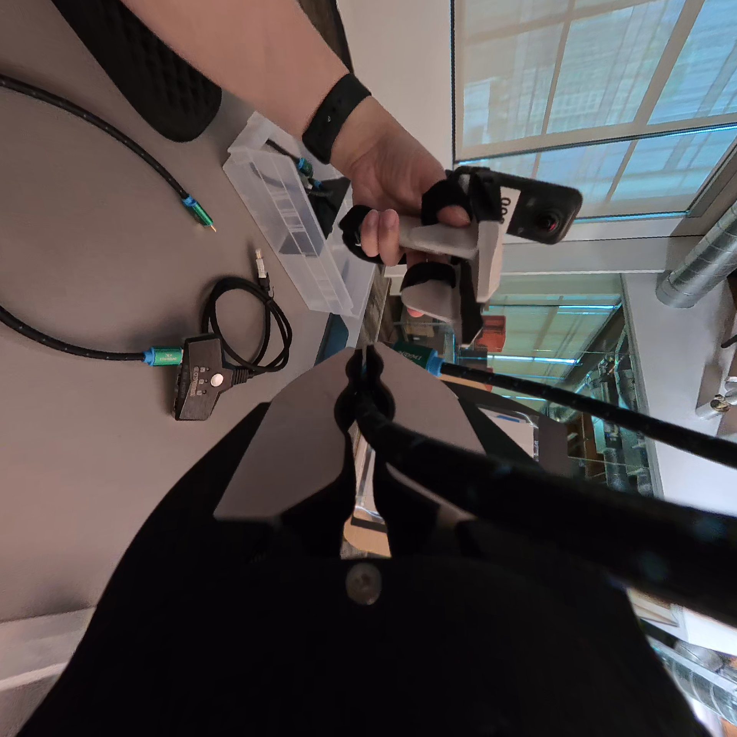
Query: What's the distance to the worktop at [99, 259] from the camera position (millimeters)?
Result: About 259 mm
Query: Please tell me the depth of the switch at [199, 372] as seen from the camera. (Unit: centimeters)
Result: About 32.7 cm
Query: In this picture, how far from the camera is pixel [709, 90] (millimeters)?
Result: About 2085 mm
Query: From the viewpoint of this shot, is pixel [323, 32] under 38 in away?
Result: No
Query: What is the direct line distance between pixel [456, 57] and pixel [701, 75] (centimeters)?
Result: About 159.9 cm
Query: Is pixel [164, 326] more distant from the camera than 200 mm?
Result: Yes
